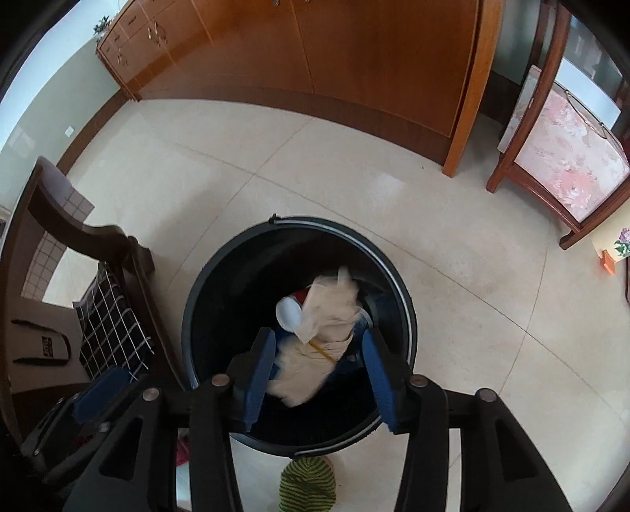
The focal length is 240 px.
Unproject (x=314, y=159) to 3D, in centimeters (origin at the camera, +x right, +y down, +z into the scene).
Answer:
(-1.0, -29.5, 59.1)

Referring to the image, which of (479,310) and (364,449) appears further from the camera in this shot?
(479,310)

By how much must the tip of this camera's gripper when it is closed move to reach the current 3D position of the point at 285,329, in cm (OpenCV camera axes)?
(-4.8, 4.8, 21.6)

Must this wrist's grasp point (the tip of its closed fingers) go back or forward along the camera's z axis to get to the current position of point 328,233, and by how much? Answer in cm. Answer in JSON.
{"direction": "forward", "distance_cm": 11.4}

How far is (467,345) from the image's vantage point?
1.287ft

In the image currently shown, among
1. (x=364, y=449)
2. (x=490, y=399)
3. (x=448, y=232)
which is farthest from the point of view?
(x=448, y=232)

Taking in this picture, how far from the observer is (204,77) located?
26.57 inches

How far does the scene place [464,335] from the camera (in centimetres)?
40.0

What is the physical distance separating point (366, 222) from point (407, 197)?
0.394 ft

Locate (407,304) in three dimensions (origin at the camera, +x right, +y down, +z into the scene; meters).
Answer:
(0.081, 0.030, 0.207)

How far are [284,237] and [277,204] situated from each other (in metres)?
0.323

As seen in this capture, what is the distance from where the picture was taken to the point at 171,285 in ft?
1.779

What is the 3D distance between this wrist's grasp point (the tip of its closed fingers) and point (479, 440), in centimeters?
9.6

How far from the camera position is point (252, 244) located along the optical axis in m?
0.265

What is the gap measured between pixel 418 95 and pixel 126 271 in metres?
0.796

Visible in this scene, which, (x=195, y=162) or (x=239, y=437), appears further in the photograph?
(x=195, y=162)

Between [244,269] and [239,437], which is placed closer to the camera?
[239,437]

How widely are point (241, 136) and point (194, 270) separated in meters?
0.470

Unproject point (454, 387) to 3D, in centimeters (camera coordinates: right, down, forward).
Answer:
(26.2, 22.3, 37.2)

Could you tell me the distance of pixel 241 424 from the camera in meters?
0.064

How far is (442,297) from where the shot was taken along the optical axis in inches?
16.98

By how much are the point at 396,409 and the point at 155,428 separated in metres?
0.077

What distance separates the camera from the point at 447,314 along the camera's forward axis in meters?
0.419

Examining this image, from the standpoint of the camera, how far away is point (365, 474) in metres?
0.341

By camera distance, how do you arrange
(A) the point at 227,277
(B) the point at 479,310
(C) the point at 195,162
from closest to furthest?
(A) the point at 227,277
(B) the point at 479,310
(C) the point at 195,162

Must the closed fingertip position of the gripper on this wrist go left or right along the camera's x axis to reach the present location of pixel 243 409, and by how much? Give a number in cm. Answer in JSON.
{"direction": "left", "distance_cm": 2.5}

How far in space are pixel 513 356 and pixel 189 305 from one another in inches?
23.07
